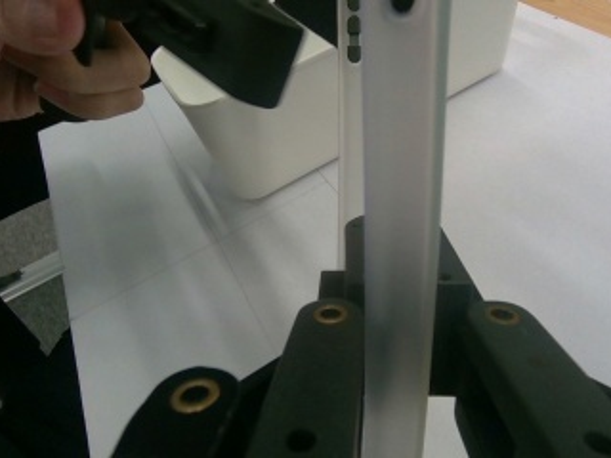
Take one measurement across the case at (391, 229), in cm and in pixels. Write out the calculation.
Actual span: about 1.3 cm
Edges: (363, 229), (440, 229)
Span in pixels = 440 - 363 = 77 px
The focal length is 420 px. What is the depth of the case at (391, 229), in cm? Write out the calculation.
Distance from the camera = focal length * actual span / span in pixels = 420 * 1.3 / 77 = 7.1 cm
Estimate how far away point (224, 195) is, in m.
0.325
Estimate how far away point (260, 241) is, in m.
0.291
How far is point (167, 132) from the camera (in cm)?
38.8
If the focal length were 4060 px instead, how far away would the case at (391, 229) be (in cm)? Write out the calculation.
Distance from the camera = focal length * actual span / span in pixels = 4060 * 1.3 / 77 = 68.5 cm
